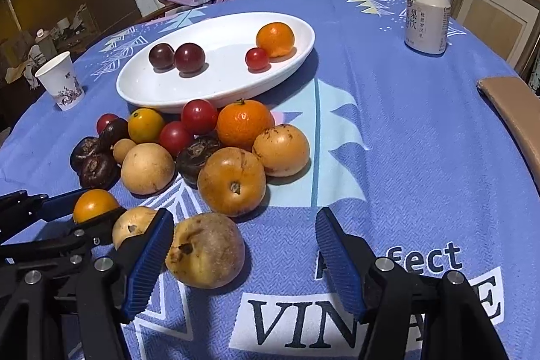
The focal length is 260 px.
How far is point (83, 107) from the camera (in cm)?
35.5
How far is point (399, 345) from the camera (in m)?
0.04
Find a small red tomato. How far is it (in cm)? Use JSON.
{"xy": [200, 116], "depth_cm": 20.6}
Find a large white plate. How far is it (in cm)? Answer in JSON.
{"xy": [226, 37], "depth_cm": 39.0}
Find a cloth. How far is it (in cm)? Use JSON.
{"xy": [415, 164], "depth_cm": 16.9}
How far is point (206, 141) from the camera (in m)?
0.21
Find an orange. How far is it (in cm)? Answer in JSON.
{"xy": [243, 120], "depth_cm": 19.3}
